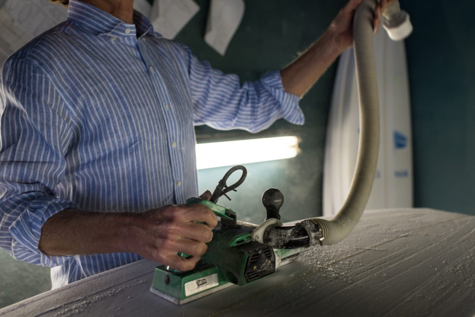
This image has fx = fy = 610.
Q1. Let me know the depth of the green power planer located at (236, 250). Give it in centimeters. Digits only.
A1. 110.5

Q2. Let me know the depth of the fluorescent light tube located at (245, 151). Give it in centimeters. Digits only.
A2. 215.1

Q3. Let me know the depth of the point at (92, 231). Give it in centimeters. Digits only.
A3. 112.0

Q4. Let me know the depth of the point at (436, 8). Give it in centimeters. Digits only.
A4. 251.6

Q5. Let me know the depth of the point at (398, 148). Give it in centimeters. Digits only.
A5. 262.6

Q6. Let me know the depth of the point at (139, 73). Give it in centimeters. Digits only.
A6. 137.9

